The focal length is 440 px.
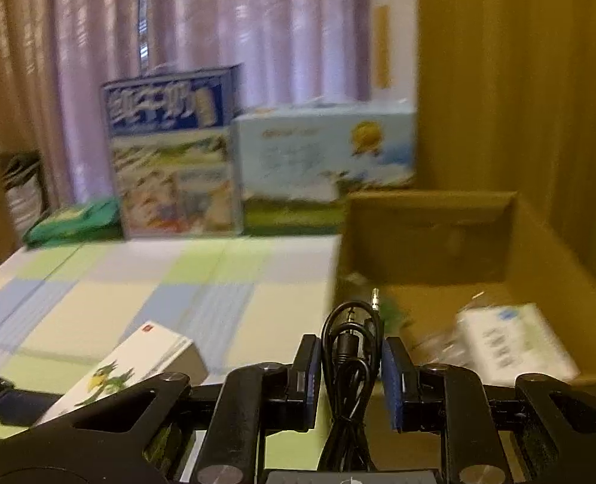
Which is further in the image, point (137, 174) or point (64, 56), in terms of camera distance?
point (64, 56)

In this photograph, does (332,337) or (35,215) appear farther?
(35,215)

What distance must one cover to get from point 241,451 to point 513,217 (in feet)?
1.701

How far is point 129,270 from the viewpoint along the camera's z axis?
66.5cm

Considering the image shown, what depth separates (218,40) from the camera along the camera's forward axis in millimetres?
1505

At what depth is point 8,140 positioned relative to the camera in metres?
1.684

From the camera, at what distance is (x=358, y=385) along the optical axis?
12.7cm

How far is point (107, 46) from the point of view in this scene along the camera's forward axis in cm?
147.9

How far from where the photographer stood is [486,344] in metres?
0.330

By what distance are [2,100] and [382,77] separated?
1.659 m

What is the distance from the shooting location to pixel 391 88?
3.384ft

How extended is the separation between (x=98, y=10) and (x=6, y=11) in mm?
508

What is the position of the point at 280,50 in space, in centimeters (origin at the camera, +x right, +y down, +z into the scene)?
(-7.6, -67.5, 148.3)

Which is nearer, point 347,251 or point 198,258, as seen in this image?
point 347,251

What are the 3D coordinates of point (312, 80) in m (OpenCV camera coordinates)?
(0.042, -0.570, 1.509)

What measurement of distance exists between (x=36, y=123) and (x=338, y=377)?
1.899 meters

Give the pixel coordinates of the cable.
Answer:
(350, 353)

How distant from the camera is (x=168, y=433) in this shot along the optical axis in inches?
2.93
